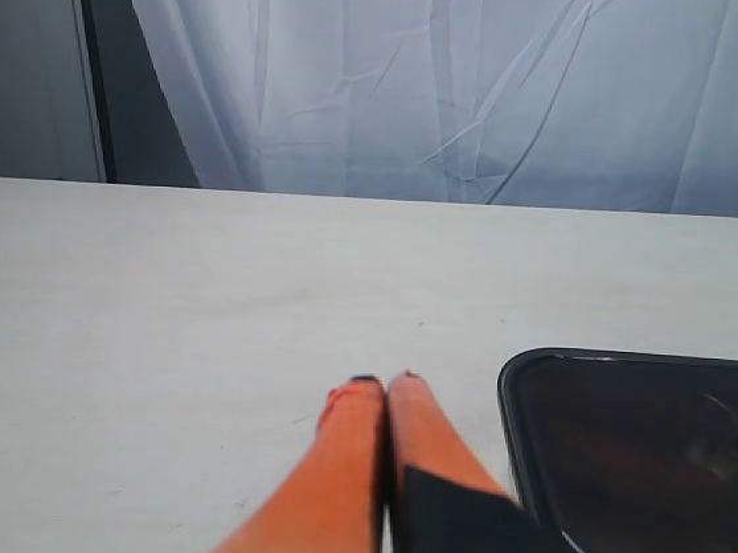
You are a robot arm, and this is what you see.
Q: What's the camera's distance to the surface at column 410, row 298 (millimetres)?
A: Roughly 521 mm.
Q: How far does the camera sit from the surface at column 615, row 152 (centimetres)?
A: 74.9 cm, roughly.
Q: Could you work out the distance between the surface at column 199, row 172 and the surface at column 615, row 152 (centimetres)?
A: It comes to 49.7 cm.
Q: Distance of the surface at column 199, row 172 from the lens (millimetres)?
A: Close to 799 mm.
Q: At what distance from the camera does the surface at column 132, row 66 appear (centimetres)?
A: 95.5 cm.
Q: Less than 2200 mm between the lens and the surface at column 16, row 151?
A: Yes
